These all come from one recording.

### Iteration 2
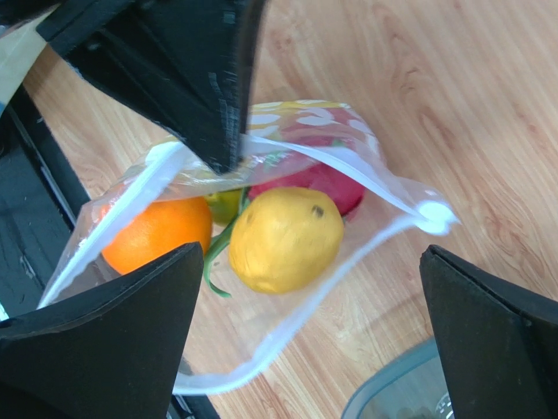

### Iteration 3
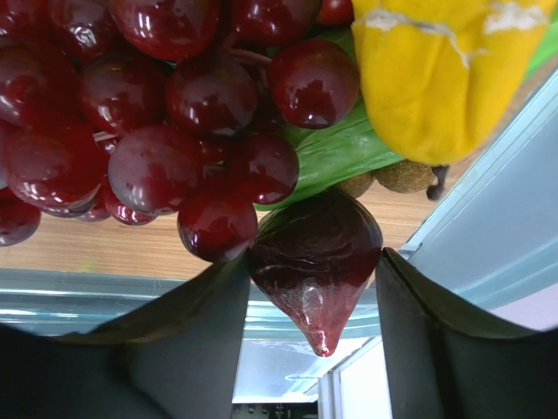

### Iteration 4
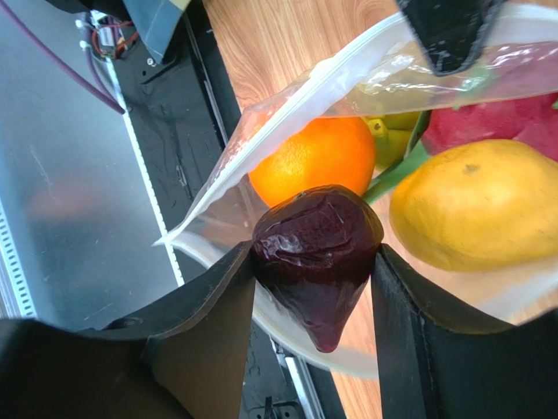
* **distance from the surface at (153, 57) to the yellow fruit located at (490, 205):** 42.7 centimeters.
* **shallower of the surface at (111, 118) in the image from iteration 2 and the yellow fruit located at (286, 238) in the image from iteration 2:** The yellow fruit located at (286, 238) in the image from iteration 2.
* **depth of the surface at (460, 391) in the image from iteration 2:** 10.7 centimeters.
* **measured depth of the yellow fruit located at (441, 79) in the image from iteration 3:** 7.2 centimeters.
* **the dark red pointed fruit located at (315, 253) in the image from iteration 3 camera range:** 12.7 centimeters.
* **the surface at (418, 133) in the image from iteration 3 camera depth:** 8.0 centimeters.
